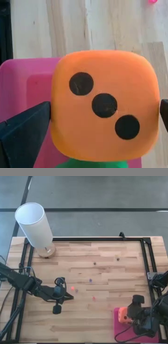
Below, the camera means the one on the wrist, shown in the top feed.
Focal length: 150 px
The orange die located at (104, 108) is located 0.7 cm from the end effector's fingertips.
